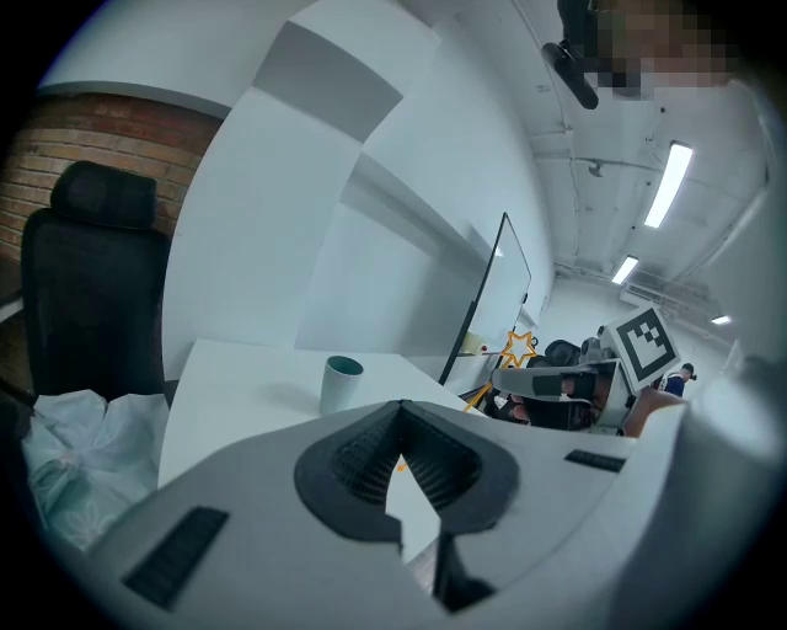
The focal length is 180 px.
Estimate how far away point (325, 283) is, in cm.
75.6
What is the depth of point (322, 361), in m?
0.57
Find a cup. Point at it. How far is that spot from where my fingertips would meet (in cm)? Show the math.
Where the fingertips would meet: at (407, 397), depth ≈ 11.0 cm
Cup: at (342, 384), depth ≈ 33.3 cm
Forward = object depth - fingertip depth = 33.3 - 11.0 = 22.3 cm
Right of the fingertips ≈ -10.8 cm
Down from the fingertips ≈ 8.4 cm
Straight-line distance = √(forward² + right² + down²) = √(22.3² + (-10.8)² + 8.4²) = 26.2 cm
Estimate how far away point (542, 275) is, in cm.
277.0
